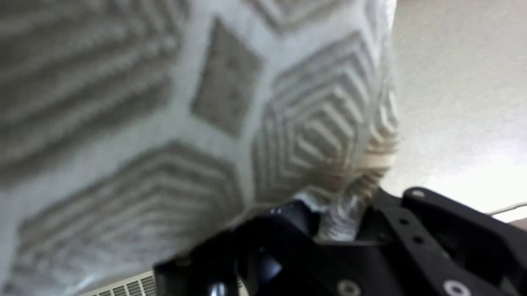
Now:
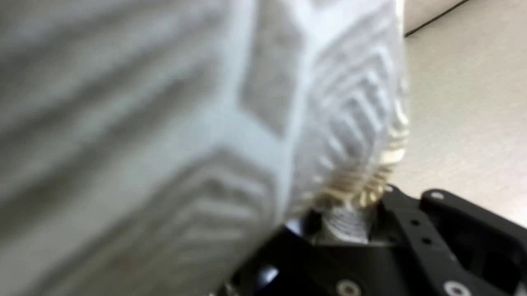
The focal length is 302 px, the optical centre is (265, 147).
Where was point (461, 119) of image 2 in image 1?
[465, 65]
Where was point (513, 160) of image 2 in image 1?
[500, 107]
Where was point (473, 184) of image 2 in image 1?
[458, 124]
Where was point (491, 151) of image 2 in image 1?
[483, 97]
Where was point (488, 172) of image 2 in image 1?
[475, 115]
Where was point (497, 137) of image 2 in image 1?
[492, 85]
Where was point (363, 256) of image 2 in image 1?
on the gripper
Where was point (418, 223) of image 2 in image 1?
on the gripper
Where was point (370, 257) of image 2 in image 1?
on the gripper
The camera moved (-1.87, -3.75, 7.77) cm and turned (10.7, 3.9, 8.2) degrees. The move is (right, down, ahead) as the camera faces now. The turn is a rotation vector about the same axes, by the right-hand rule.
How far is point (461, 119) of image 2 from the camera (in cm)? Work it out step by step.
Match in image 1: (465, 65)
Lens distortion: small
Without the rotation = (465, 65) rotated by (-10.7, -3.9, -8.2) degrees = (421, 101)
Disparity in x = 421 − 461 = -40 px
Pixels from centre = 421 − 265 = 156 px
Depth = (focal length × move right − pixels from centre × move ahead) ÷ disparity = (302 × (-1.87) − 156 × 7.77) ÷ (-40) = (-564.74 − 1212.12) ÷ (-40) = -1776.86 ÷ (-40) = 44.4 cm
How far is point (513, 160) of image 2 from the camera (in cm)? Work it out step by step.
Match in image 1: (500, 107)
Lens distortion: small
Without the rotation = (500, 107) rotated by (-10.7, -3.9, -8.2) degrees = (462, 134)
Disparity in x = 462 − 513 = -51 px
Pixels from centre = 462 − 265 = 197 px
Depth = (focal length × move right − pixels from centre × move ahead) ÷ disparity = (302 × (-1.87) − 197 × 7.77) ÷ (-51) = (-564.74 − 1530.69) ÷ (-51) = -2095.43 ÷ (-51) = 41.1 cm
